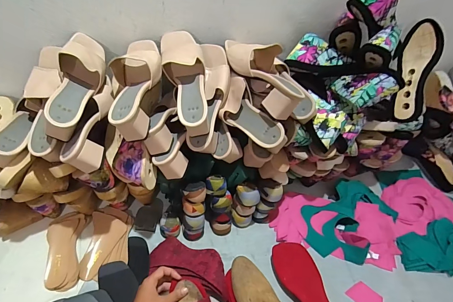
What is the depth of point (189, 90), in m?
0.542
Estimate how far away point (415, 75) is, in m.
0.624
